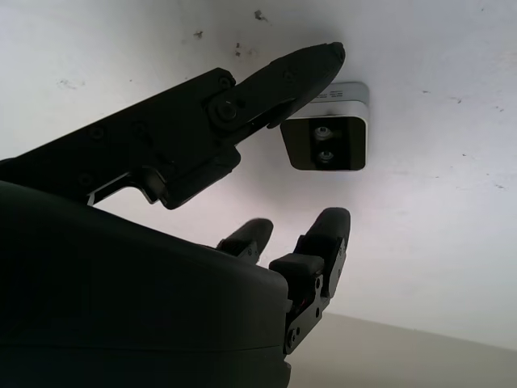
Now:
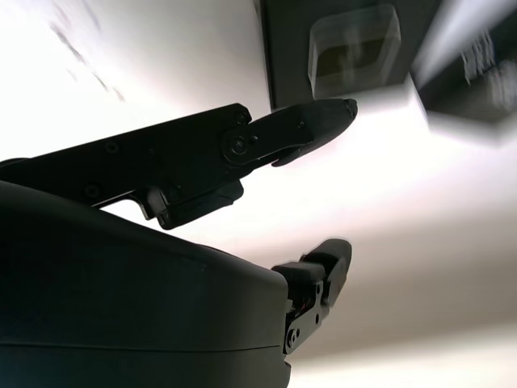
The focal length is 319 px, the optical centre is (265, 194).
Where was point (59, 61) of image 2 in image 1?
out of view
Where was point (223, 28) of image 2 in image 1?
out of view
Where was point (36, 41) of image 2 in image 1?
out of view
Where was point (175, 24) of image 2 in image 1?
out of view
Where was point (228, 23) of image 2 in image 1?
out of view
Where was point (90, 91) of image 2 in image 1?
out of view
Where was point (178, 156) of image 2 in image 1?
on the gripper
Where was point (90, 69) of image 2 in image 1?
out of view
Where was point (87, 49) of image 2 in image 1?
out of view
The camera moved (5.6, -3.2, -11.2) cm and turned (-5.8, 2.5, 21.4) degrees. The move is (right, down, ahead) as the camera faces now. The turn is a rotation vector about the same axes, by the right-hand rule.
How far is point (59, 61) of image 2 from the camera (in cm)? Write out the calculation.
Same point in image 1: out of view, so can't triangulate
Estimated depth ≈ 18.1 cm
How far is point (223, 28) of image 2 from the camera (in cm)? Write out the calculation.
Same point in image 1: out of view, so can't triangulate
Estimated depth ≈ 17.1 cm
